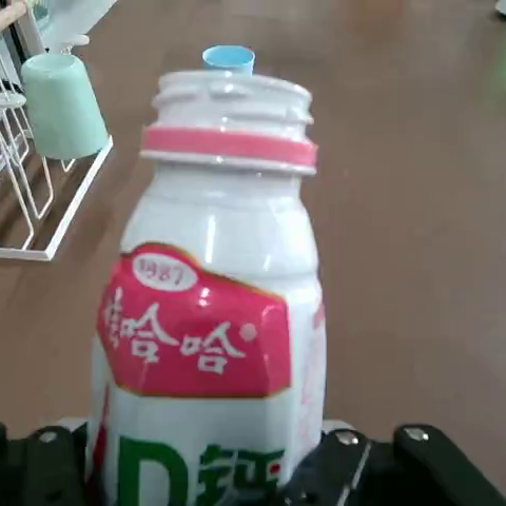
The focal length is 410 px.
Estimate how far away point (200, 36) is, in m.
0.858
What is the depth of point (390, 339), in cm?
37.0
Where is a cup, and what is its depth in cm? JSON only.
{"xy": [230, 59], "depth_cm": 61.9}
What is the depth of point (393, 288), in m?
0.410
